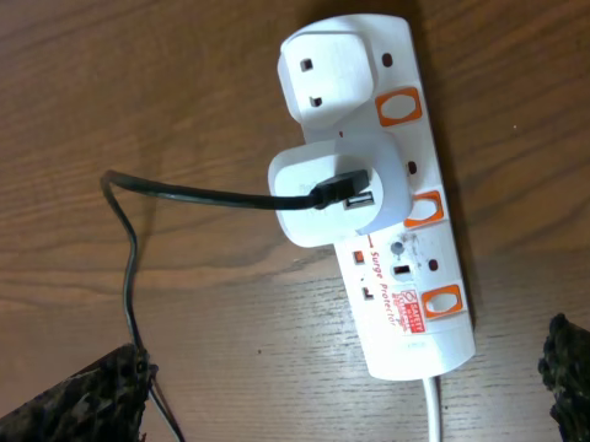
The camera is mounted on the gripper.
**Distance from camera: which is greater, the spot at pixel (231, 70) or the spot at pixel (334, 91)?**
Ranking the spot at pixel (231, 70) and the spot at pixel (334, 91) by depth, the farther comes out as the spot at pixel (231, 70).

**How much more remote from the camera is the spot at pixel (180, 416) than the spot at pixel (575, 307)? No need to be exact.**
The distance from the camera to the spot at pixel (180, 416) exceeds that to the spot at pixel (575, 307) by 143mm.

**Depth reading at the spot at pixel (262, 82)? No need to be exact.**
The distance from the camera to the spot at pixel (262, 82) comes out to 245mm.

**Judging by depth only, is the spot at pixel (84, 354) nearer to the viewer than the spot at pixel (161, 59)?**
no

